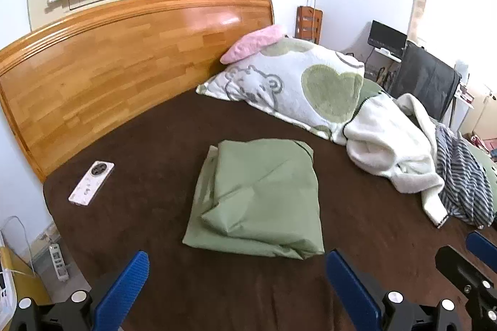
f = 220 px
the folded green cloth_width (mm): 284
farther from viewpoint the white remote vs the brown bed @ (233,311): white remote
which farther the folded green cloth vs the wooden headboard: wooden headboard
